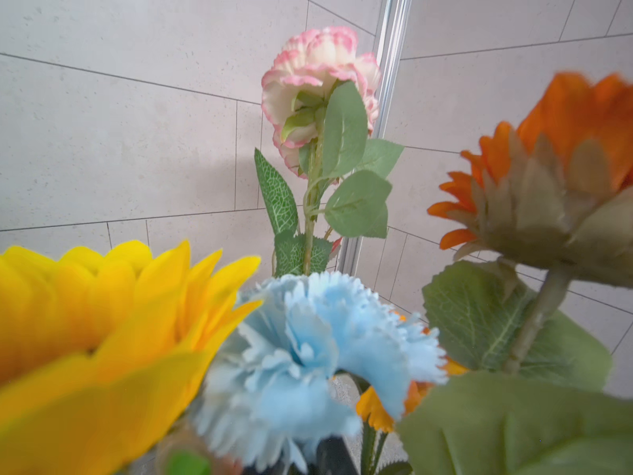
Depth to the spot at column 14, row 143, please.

~21.0 cm

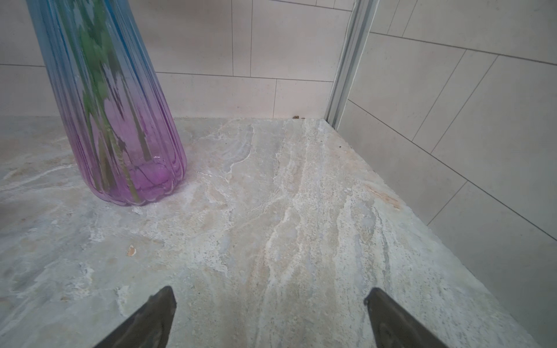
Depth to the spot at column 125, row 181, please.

~20.7 cm

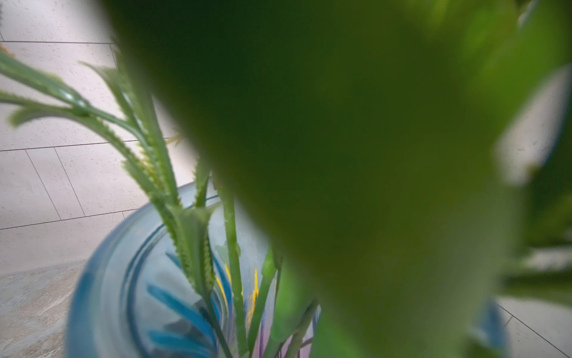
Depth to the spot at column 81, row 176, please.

~34.5 cm

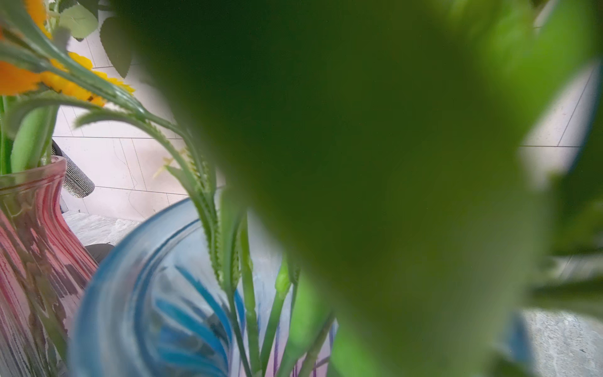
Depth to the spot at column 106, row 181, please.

~49.6 cm

